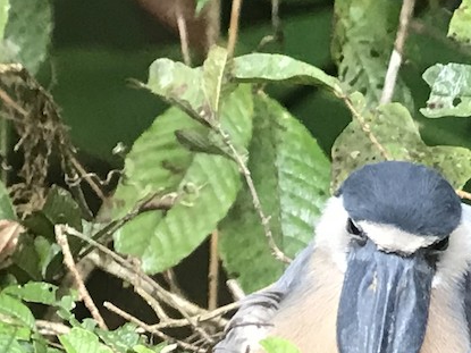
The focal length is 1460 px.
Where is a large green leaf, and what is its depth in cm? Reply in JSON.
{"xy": [277, 195], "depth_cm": 84.2}
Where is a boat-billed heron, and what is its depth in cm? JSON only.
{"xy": [414, 322], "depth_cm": 72.2}
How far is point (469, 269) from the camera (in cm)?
77.1
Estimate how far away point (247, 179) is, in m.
0.82
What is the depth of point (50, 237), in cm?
77.7
